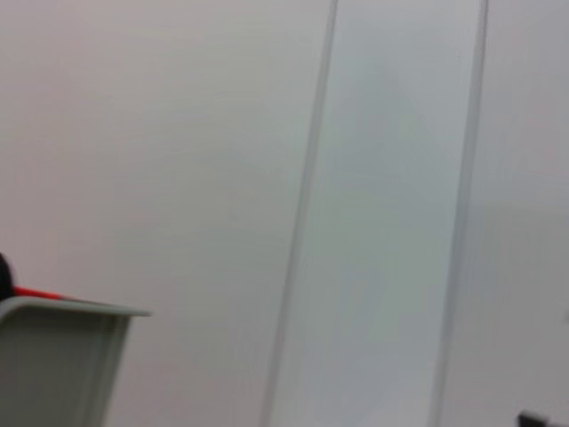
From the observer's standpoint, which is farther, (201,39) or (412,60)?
(412,60)

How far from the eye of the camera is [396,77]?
68.5 cm

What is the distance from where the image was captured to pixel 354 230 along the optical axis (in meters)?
0.64

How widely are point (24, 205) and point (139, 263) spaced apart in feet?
0.34

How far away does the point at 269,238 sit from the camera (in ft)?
1.83

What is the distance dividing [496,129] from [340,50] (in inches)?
13.63

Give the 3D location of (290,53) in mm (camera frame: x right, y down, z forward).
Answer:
(12, -168, 564)

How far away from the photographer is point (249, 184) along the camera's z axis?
53.7 centimetres

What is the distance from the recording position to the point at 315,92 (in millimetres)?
587

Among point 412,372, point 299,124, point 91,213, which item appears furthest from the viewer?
point 412,372

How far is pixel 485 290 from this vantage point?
80.8 centimetres

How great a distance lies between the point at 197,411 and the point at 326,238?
226mm

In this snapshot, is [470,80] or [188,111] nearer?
[188,111]

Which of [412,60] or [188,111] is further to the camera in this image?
[412,60]

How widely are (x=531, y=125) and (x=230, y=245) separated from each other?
0.54 m

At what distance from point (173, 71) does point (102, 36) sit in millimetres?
65

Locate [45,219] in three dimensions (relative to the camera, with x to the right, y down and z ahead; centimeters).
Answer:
(-18.3, 0.3, 43.0)

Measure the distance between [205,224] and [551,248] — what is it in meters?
0.53

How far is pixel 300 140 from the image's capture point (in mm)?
575

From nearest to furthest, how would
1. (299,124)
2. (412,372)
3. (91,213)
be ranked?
(91,213) → (299,124) → (412,372)

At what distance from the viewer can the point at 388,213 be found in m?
0.68

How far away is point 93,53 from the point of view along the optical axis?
440 millimetres

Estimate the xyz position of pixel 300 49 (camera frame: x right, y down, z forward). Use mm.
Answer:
(23, -176, 573)
